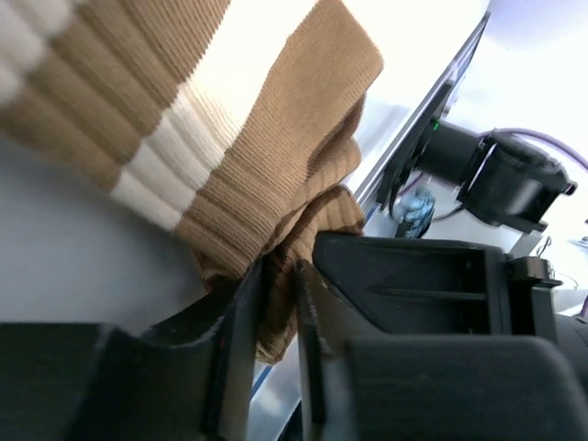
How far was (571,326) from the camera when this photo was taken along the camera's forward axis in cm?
16.7

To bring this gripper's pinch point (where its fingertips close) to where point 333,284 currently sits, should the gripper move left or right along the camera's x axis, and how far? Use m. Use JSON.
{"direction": "right", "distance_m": 0.024}

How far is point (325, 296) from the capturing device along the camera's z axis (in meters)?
0.100

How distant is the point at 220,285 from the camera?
11.1cm

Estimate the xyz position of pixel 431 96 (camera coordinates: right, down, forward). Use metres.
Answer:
(0.160, -0.145, 0.411)

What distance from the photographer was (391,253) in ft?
0.548

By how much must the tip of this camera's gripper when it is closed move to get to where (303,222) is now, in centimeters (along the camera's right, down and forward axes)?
(1.1, -1.8, 0.2)

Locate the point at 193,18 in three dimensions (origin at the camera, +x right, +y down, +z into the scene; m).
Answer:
(-0.019, -0.039, 0.069)

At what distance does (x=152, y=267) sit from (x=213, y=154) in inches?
1.42

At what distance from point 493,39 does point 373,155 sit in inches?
17.60

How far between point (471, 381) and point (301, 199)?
0.099 metres

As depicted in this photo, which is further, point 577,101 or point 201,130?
point 577,101

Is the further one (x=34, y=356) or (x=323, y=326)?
(x=323, y=326)

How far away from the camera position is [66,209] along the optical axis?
66 mm

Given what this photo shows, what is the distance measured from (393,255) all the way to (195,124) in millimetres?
117

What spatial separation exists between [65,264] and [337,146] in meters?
0.093

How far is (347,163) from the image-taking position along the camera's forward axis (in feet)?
0.468

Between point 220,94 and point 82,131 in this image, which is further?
point 220,94

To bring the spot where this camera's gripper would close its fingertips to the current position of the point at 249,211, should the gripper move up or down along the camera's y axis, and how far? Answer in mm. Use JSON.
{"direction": "up", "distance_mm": 21}

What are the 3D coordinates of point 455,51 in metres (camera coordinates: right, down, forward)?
(0.197, -0.207, 0.431)

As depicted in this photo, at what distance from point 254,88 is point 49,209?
5.3 cm

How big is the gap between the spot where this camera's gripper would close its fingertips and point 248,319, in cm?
4.4

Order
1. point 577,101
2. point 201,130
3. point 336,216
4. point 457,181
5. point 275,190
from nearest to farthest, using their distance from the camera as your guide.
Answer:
point 201,130 < point 275,190 < point 336,216 < point 457,181 < point 577,101

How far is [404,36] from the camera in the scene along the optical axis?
21.1 cm

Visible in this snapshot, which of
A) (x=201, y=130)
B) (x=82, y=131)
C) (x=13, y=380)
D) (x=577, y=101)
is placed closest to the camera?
(x=13, y=380)

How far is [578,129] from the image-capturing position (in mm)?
579

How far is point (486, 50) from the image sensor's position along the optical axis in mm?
582
